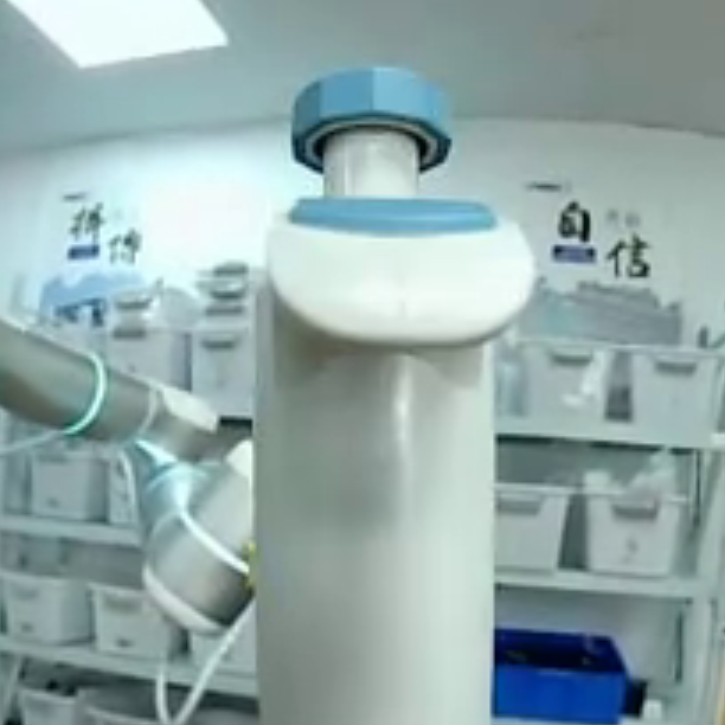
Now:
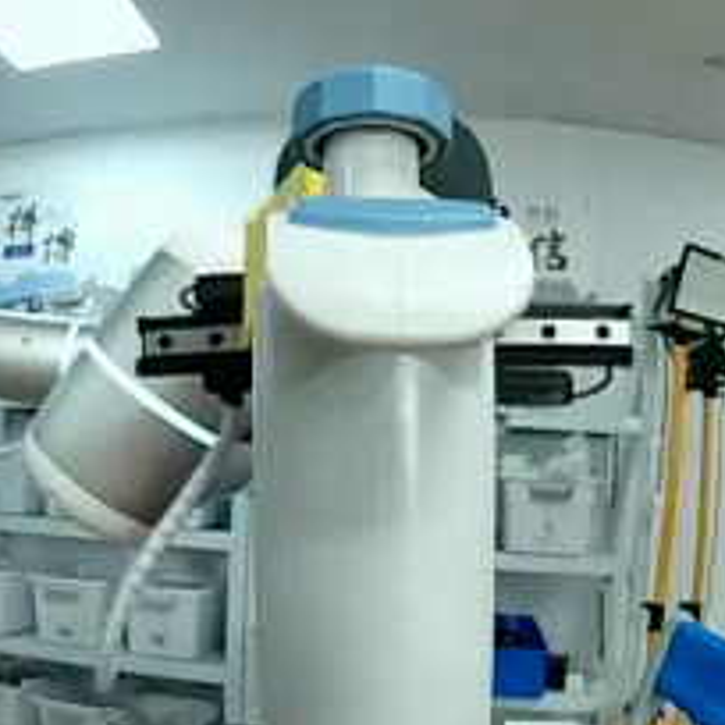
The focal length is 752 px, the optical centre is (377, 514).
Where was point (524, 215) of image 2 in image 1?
[602, 219]
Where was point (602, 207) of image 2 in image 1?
[684, 214]
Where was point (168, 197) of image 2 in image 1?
[239, 199]
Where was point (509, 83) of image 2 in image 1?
[584, 86]
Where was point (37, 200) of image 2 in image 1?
[102, 201]
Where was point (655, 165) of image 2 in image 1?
out of view
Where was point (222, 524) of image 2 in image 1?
hidden
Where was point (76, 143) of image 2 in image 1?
[142, 144]
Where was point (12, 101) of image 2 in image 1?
[76, 99]
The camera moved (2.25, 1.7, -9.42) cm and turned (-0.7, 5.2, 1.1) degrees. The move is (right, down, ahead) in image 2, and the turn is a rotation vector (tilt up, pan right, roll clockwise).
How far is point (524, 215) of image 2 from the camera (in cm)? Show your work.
In image 1: (602, 219)
Lens distortion: too large to triangulate
Depth ≈ 267.3 cm
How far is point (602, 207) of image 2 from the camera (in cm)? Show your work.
In image 1: (684, 214)
Lens distortion: too large to triangulate
Depth ≈ 265.0 cm
